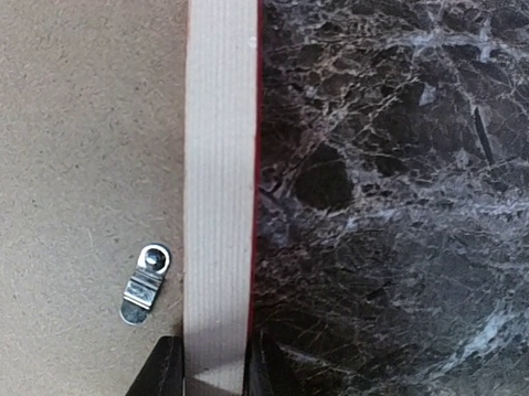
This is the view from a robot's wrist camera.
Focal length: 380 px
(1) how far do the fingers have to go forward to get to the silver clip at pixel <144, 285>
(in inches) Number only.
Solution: 0.6
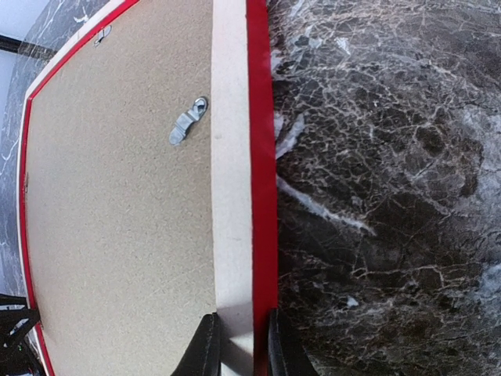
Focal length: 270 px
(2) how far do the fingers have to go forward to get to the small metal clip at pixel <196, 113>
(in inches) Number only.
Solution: 2.1
